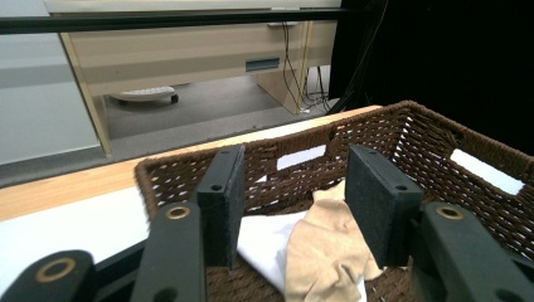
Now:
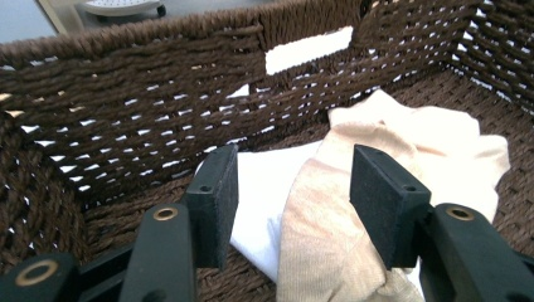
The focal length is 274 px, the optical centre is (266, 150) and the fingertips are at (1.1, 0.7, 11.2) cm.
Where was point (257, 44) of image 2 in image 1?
[273, 155]
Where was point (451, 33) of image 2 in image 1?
[388, 146]
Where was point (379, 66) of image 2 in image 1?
[343, 165]
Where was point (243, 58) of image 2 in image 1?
[265, 162]
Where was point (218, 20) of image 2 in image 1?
[256, 145]
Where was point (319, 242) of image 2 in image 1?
[305, 259]
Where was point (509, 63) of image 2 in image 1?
[422, 167]
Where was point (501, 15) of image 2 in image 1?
[413, 140]
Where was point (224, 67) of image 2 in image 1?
[255, 166]
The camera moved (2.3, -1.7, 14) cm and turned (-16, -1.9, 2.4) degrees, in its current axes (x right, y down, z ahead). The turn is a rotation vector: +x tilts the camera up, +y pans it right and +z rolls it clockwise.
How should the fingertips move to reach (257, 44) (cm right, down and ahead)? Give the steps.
Match in image 1: (273, 155)
Lens distortion: small
Without the rotation = (273, 155) rotated by (16, 1.9, -2.4) degrees = (281, 76)
Shift in y = 76 - 44 = 32 px
Pixels from centre = 76 - 150 = -74 px
Depth = (focal length * move down - pixels from centre * move ahead) / shift = (274 * (-1.7) - (-74) * 14) / 32 = (-465.8 - (-1036)) / 32 = 570.2 / 32 = 17.8 cm
Right of the camera = (x - centre x) * depth / focal length = (257 - 266) * 17.8 / 274 = -0.6 cm
Down from the camera = (y - centre y) * depth / focal length = (44 - 150) * 17.8 / 274 = -6.9 cm
From the fingertips = (right, down, depth) - fingertips = (-0.6, -6.9, 17.8) - (1.1, 0.7, 11.2) = (-1.7, -7.6, 6.6) cm
Between the fingers? no
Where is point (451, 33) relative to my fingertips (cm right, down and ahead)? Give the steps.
Match in image 1: (388, 146)
Lens distortion: small
Without the rotation = (388, 146) rotated by (16, 1.9, -2.4) degrees = (403, 61)
Shift in x = 403 - 451 = -48 px
Pixels from centre = 403 - 266 = 137 px
Depth = (focal length * move right - pixels from centre * move ahead) / shift = (274 * 2.3 - 137 * 14) / (-48) = (630.2 - 1918) / (-48) = -1287.8 / (-48) = 26.8 cm
Right of the camera ≈ 18.4 cm
Down from the camera ≈ -11.7 cm
From the fingertips = (right, down, depth) - fingertips = (18.4, -11.7, 26.8) - (1.1, 0.7, 11.2) = (17.3, -12.4, 15.6) cm
Between the fingers? no
